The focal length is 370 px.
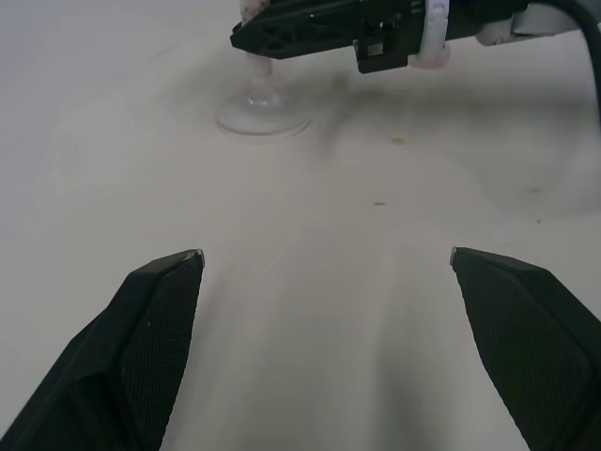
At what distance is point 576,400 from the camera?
0.194ft

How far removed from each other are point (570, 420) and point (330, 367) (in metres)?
0.090

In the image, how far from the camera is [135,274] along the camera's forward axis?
0.078 metres

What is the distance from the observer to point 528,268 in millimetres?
78

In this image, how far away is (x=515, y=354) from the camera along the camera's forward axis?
0.074m

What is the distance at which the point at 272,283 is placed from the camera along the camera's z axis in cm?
16.6

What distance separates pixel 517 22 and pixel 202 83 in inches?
8.24

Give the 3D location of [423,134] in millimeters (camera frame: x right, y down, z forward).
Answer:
(79, -60, 243)

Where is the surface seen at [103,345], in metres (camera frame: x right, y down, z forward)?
(-0.033, 0.020, 0.060)

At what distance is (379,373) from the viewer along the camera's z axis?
0.139 meters

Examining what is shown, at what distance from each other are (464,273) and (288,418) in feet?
0.248

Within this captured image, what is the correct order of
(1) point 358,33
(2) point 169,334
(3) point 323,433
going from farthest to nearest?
(1) point 358,33 > (3) point 323,433 > (2) point 169,334

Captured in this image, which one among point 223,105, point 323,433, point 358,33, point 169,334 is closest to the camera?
point 169,334

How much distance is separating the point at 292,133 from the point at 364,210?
8.0cm

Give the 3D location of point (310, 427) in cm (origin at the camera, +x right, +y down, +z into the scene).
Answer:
(0.3, 6.9, 12.5)

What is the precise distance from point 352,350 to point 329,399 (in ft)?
0.069

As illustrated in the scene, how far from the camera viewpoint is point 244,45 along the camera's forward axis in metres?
0.209

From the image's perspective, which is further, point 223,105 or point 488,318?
point 223,105

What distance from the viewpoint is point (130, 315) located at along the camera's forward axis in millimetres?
65

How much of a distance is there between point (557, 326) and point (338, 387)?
89 mm

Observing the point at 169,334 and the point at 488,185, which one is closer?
the point at 169,334

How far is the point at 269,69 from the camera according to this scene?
0.249m

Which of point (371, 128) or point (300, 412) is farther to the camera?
point (371, 128)
